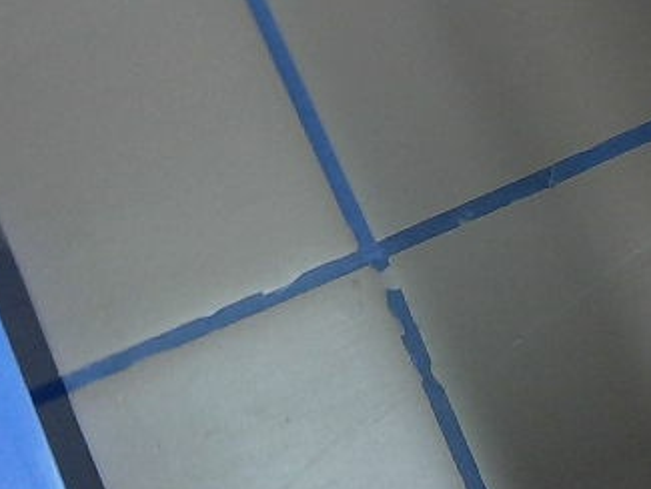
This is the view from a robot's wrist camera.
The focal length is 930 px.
point (603, 273) depth estimate: 48.3 cm
range to point (641, 247): 48.0 cm
depth reading for point (553, 465): 49.0 cm
distance between point (603, 273) and point (505, 333): 6.1 cm
depth to point (505, 333): 49.0 cm
